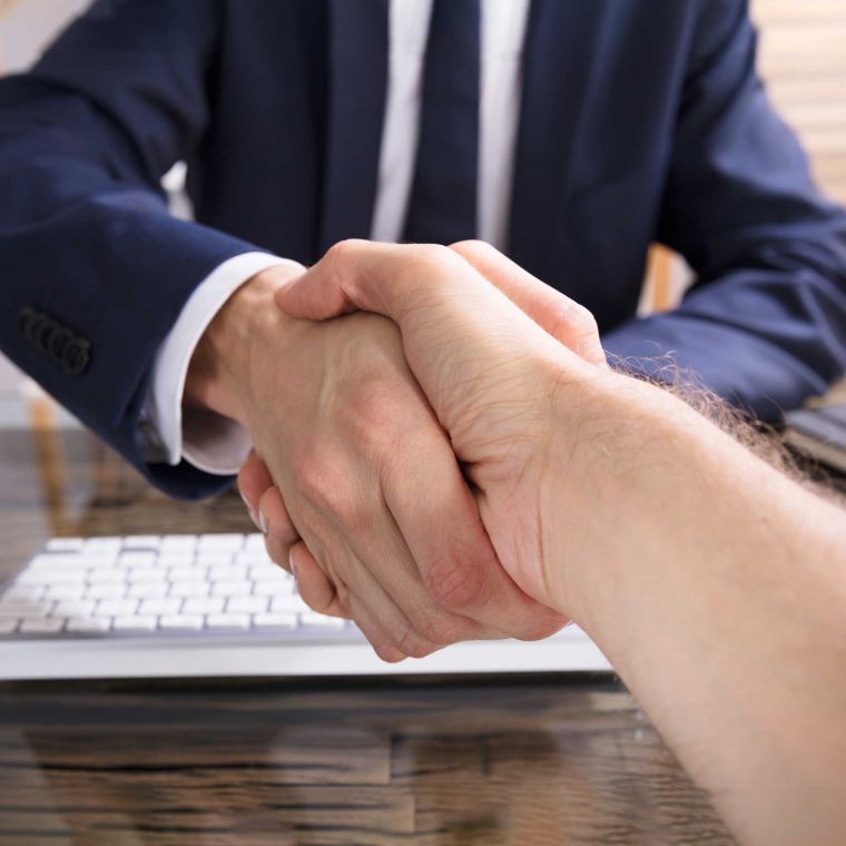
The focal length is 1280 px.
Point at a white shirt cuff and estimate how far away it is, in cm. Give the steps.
Location: (171, 373)
Endpoints: (178, 462), (225, 262)
Size in pixels = √((225 − 178)² + (462 − 262)²) = 205 px
True size ≈ 8.0 cm
Distance = focal length × true size ÷ size in pixels = 1280 × 8.0 ÷ 205 = 50.0 cm
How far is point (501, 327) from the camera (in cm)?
39.6
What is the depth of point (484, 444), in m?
0.386
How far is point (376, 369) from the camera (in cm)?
41.9
